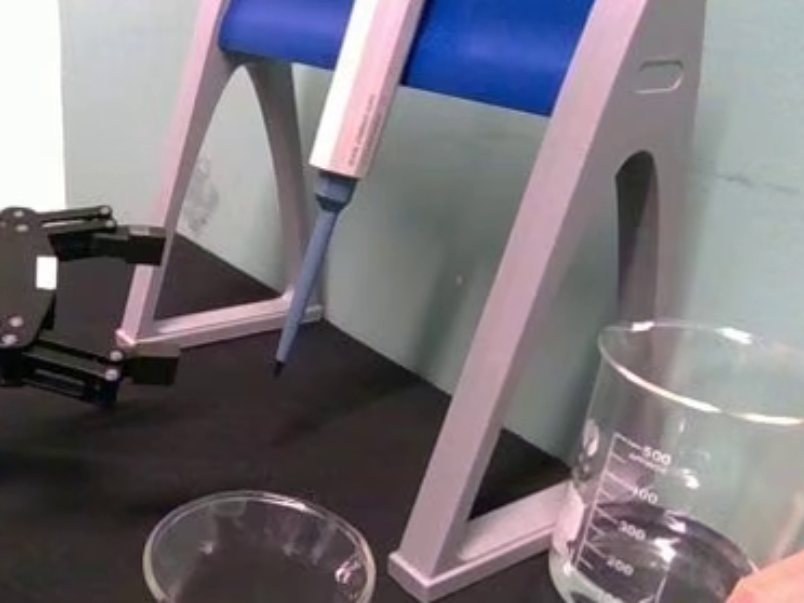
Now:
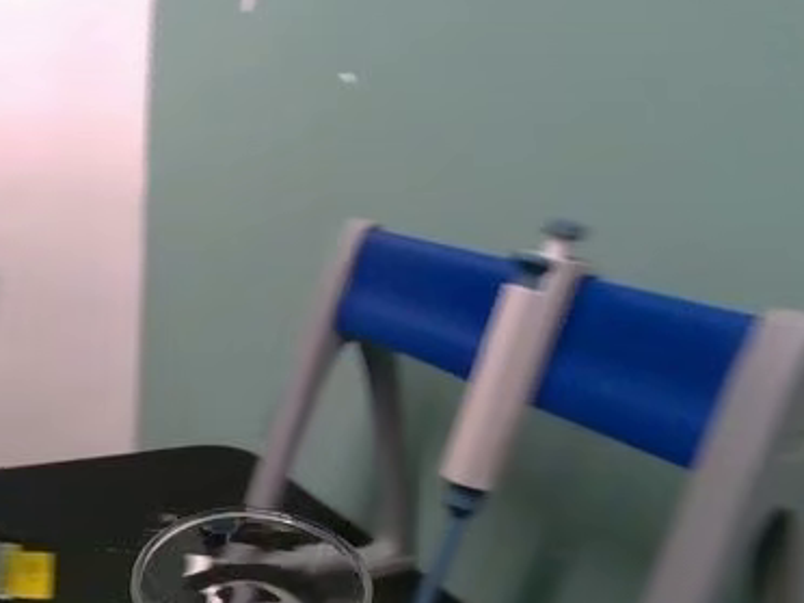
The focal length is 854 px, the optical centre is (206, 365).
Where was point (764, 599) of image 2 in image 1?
[631, 271]
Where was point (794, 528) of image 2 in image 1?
[655, 180]
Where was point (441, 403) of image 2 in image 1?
hidden
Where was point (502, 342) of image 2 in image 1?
[368, 9]
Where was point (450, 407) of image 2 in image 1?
hidden
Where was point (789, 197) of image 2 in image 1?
out of view
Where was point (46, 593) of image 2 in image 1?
out of view
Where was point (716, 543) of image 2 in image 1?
[568, 186]
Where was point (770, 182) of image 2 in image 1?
out of view
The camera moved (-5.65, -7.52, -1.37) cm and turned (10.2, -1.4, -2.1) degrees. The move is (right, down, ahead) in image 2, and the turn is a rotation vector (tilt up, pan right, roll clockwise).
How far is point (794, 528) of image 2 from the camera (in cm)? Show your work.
Match in image 1: (655, 180)
Lens distortion: small
With the camera's turn undone = (655, 180) rotated by (-10.2, 1.4, 2.1) degrees = (676, 350)
Disparity in y = 350 − 528 = -178 px
Pixels from centre = 350 − 365 = -15 px
Depth = (focal length × move down − pixels from centre × move ahead) / disparity = (854 × (-7.52) − (-15) × (-1.37)) / (-178) = (-6422.08 − 20.55) / (-178) = -6442.63 / (-178) = 36.2 cm
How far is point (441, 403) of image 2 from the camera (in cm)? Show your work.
Match in image 1: hidden, so can't triangulate
Depth ≈ 62.5 cm
